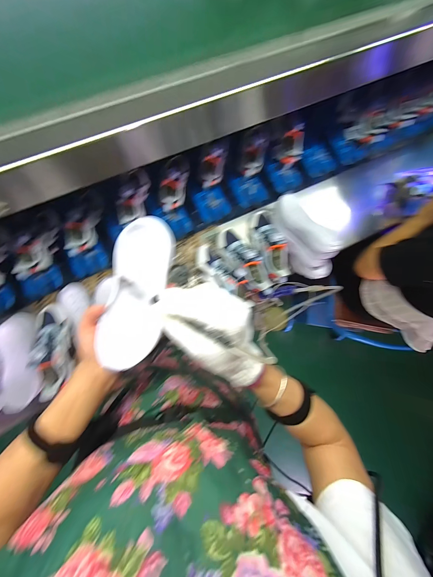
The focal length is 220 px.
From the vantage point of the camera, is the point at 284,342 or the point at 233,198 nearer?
the point at 233,198

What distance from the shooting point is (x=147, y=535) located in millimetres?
159

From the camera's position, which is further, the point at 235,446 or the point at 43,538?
the point at 235,446

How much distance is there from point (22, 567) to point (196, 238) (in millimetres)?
622

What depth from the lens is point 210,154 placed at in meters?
0.645

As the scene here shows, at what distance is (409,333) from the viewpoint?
700 mm

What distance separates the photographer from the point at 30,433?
11.43 inches

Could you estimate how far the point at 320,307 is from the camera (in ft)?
3.504

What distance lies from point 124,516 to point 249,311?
207mm

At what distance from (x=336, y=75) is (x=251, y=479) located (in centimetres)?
112.1

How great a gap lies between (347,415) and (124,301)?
93.08 inches

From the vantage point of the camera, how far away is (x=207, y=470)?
0.668 ft

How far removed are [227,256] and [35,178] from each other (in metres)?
0.511

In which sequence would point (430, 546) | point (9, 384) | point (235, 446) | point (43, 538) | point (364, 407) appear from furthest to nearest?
1. point (364, 407)
2. point (430, 546)
3. point (9, 384)
4. point (235, 446)
5. point (43, 538)

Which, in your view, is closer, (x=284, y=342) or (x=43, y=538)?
(x=43, y=538)

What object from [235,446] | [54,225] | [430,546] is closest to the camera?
[235,446]

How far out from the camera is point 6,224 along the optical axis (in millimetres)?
602

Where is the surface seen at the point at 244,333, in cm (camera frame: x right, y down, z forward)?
(3.1, 5.0, 24.4)

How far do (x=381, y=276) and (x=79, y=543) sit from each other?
840 millimetres

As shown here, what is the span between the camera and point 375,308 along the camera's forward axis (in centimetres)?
73.9

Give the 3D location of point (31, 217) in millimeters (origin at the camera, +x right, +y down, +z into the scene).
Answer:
(-494, -188, 582)

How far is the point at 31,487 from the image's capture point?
279mm

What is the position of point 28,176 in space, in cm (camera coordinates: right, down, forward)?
(-44.4, -26.4, 51.5)
